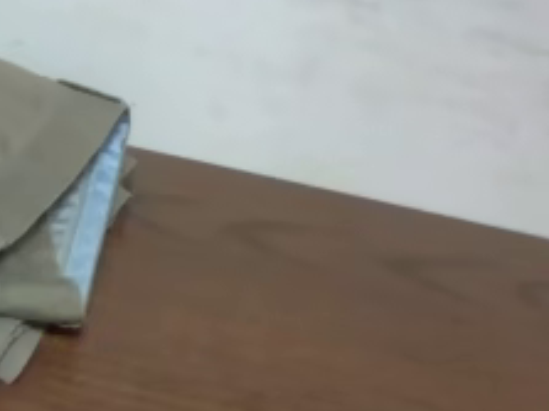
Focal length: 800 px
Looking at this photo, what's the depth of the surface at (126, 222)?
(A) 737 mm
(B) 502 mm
B
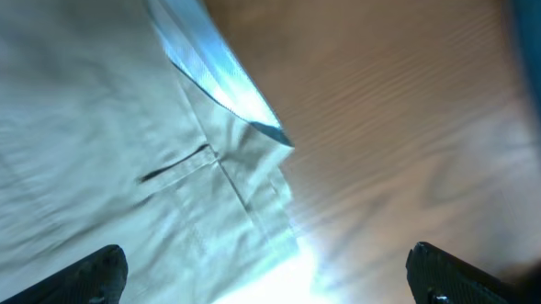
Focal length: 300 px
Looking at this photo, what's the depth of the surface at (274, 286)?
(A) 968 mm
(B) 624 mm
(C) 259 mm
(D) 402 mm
C
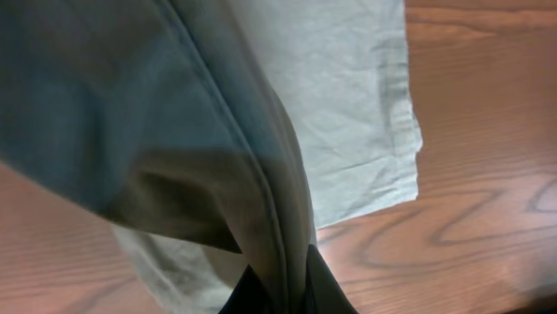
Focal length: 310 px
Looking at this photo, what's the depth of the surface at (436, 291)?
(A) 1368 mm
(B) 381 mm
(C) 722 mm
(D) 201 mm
B
